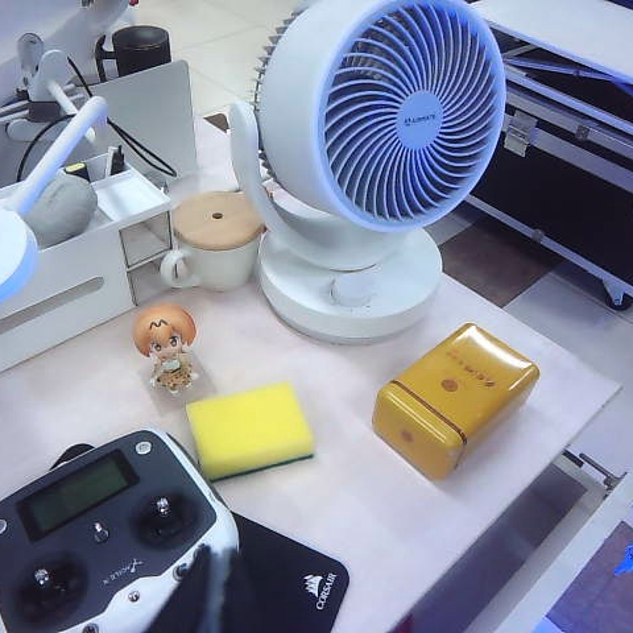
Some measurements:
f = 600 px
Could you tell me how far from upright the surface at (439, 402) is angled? about 89°
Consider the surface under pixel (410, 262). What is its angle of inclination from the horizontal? about 2°
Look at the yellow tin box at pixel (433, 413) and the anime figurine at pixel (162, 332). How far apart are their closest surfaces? about 0.17m
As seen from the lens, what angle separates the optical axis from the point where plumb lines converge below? about 45°
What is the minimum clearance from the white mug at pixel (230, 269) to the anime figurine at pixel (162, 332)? about 0.10m
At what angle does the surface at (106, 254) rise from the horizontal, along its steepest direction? about 89°
